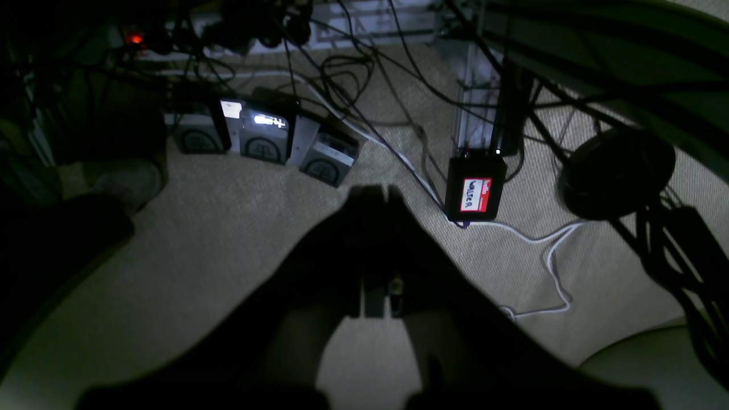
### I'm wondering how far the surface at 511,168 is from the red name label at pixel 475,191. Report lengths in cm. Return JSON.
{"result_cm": 12.8}

